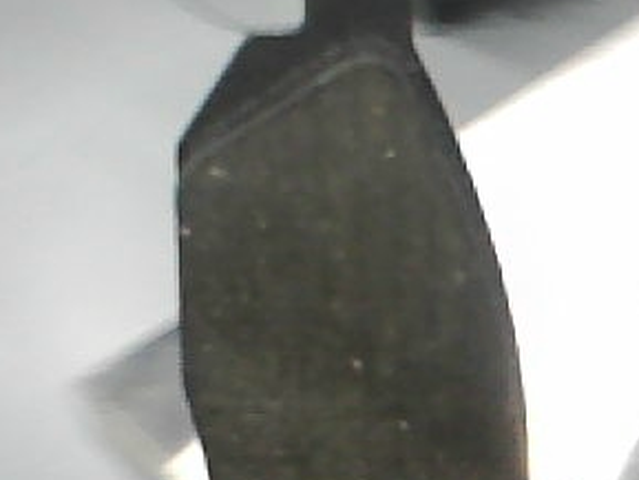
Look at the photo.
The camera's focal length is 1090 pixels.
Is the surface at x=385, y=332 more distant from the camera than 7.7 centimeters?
yes

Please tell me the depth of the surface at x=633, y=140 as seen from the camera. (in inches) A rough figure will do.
about 20 inches

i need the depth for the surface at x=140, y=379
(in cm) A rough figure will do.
about 47 centimeters

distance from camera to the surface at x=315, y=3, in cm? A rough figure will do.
about 12 centimeters

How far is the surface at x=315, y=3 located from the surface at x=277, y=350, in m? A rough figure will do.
about 0.04 meters

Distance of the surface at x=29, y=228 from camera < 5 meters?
yes

